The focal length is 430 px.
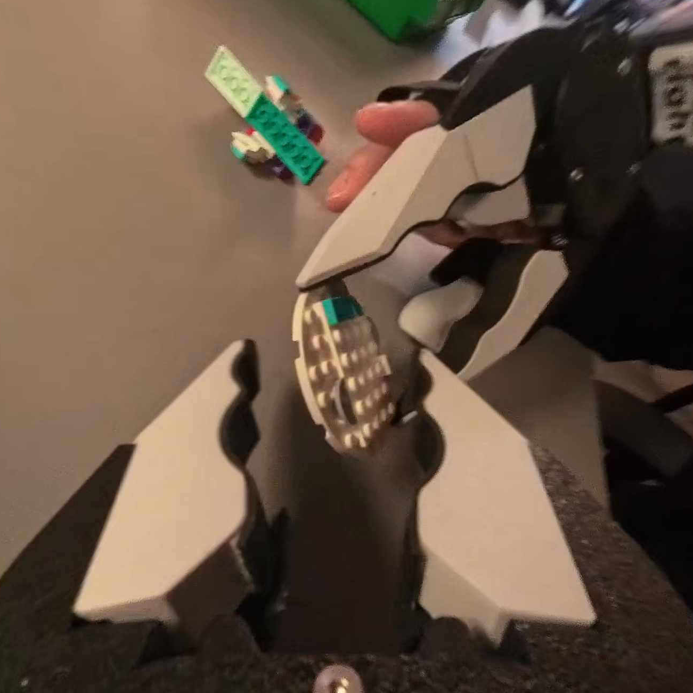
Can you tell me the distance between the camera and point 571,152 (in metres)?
0.173

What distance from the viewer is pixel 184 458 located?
8.5cm

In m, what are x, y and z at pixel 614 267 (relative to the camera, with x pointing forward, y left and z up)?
(0.295, -0.175, 0.049)

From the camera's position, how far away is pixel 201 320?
0.568ft

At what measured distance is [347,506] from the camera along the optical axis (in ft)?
0.518

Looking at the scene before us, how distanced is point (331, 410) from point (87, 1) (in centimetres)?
27.5

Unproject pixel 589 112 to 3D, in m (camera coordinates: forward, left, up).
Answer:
(0.174, -0.090, 0.085)

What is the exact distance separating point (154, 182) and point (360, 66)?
263 mm

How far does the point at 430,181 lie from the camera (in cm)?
14.2

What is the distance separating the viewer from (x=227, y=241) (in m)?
0.204

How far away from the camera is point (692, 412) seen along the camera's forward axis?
1666 mm

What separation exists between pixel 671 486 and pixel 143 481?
35.8 centimetres

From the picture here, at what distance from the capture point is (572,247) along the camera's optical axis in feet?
0.637

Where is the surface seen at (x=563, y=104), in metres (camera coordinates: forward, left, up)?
(0.165, -0.076, 0.084)

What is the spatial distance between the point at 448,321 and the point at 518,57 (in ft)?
0.310

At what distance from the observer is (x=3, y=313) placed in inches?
5.43
